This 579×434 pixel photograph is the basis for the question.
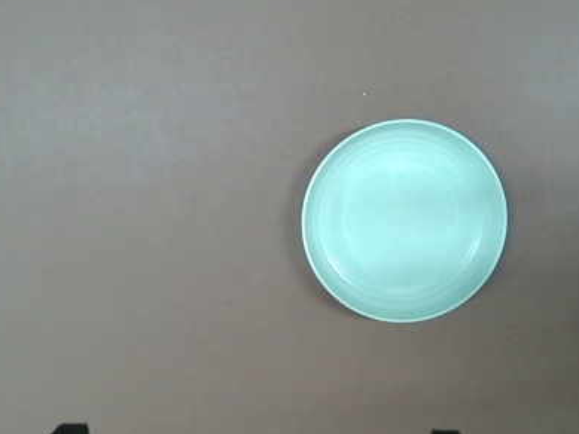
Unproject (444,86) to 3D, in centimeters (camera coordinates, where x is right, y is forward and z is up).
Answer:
(14.1, 53.1, 11.8)

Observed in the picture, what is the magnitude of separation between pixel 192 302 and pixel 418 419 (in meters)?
0.252

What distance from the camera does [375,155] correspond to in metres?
0.534

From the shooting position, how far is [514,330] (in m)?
0.543

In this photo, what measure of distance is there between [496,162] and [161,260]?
328mm

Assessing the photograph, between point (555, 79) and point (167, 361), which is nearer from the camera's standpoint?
point (555, 79)

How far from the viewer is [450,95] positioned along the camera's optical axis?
0.531 m

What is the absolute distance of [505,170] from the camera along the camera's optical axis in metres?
0.533

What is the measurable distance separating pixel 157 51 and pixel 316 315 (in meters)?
0.288

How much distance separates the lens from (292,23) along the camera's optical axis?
1.743ft

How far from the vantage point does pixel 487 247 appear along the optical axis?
1.722ft

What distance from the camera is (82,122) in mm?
547

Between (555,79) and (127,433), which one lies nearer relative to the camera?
(555,79)

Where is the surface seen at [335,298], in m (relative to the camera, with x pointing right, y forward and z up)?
(0.044, 0.547, -0.077)

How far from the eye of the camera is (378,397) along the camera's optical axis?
1.817 ft

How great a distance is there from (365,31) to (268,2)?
0.300 ft

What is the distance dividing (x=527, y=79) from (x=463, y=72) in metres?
0.058

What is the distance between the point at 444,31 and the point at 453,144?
102 mm

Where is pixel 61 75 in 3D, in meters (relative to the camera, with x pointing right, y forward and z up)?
(-0.212, 0.544, 0.132)

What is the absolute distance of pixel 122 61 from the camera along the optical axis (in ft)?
1.774
